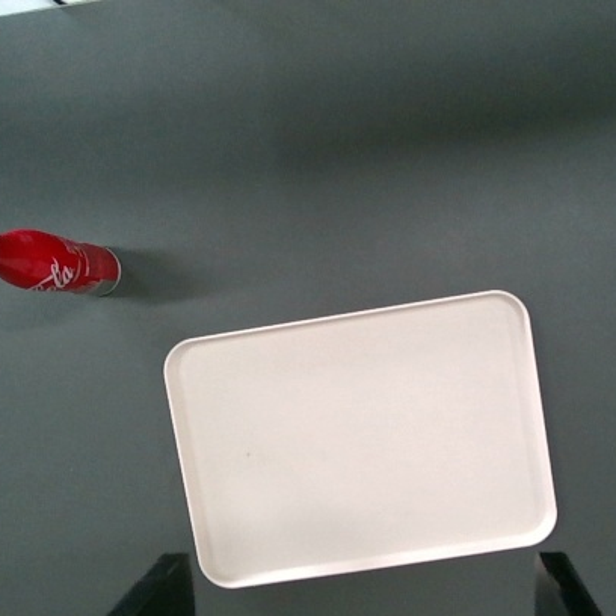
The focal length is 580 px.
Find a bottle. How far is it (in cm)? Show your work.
Position in the image: (27, 257)
Edge pixels: (25, 287), (36, 232)
Size in the image = √((36 - 25)² + (287 - 232)²) = 56 px
Real size ≈ 4.8 cm
Depth = focal length × real size / size in the image = 580 × 4.8 / 56 = 49.7 cm
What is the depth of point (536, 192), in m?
0.579
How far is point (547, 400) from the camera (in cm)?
59.1
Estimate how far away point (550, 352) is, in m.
0.588
